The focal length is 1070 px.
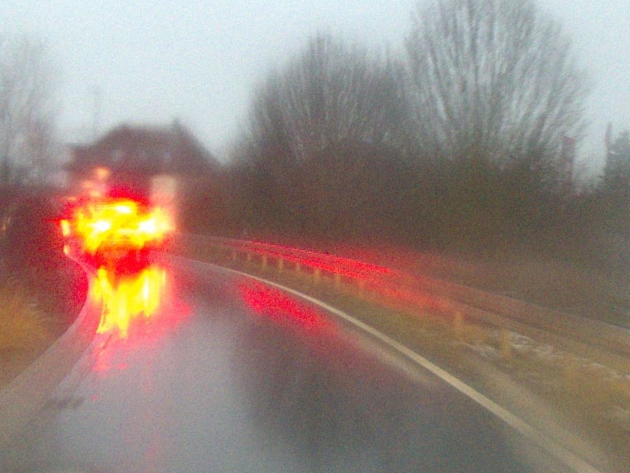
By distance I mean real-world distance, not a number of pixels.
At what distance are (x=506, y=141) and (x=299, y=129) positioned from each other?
11668mm

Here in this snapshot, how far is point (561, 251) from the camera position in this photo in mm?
37542

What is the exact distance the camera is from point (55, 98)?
45.8 ft

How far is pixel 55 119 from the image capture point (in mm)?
14216

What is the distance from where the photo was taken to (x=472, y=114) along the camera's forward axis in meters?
22.3

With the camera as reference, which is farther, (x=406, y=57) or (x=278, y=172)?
(x=278, y=172)

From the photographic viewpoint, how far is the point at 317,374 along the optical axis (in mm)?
33167

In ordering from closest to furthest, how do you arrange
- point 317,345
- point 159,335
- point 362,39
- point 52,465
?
point 52,465
point 317,345
point 362,39
point 159,335

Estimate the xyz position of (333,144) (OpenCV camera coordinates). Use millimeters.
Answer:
(584, -2755, 33509)

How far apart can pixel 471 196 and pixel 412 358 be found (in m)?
11.1

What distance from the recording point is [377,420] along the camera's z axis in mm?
7915

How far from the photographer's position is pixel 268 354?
3420cm

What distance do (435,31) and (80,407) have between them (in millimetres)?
16350

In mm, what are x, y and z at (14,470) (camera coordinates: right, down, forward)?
(-1799, 1339, 6474)

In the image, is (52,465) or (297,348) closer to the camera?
(52,465)

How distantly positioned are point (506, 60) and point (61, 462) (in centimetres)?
1860

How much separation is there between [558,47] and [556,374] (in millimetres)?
13043

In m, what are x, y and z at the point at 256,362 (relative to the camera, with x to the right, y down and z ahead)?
(-1.88, 3.89, 34.64)

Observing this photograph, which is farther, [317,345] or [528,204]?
[317,345]

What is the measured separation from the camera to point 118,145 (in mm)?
61196

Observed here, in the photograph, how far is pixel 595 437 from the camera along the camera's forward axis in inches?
306

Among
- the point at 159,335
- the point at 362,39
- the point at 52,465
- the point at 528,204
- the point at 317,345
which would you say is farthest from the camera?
the point at 159,335

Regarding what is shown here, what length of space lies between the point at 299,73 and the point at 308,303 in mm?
15786
